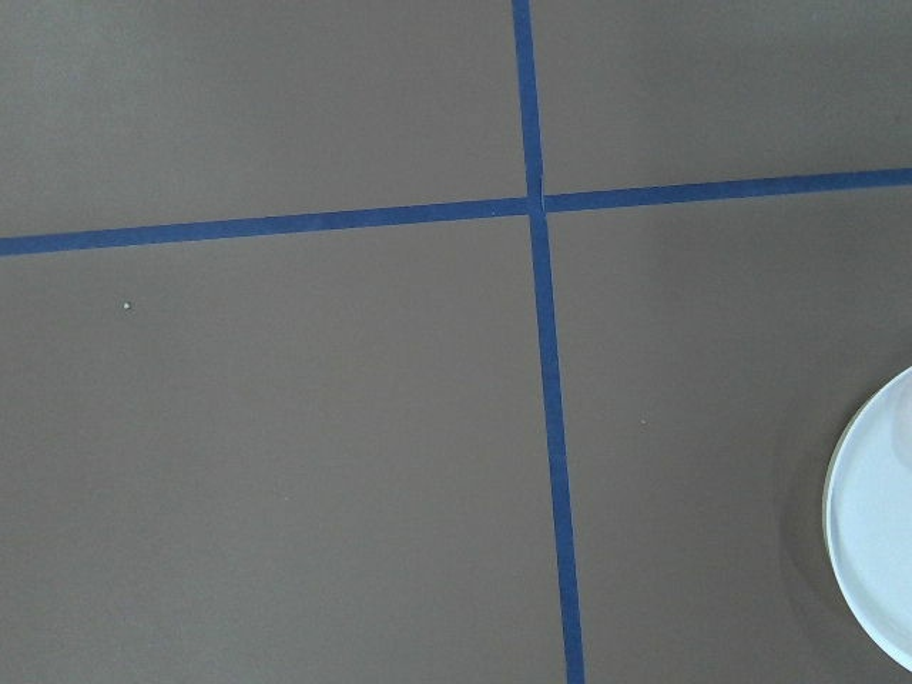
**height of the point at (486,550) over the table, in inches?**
It's 0.0 inches up.

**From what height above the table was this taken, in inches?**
It's 14.5 inches up.

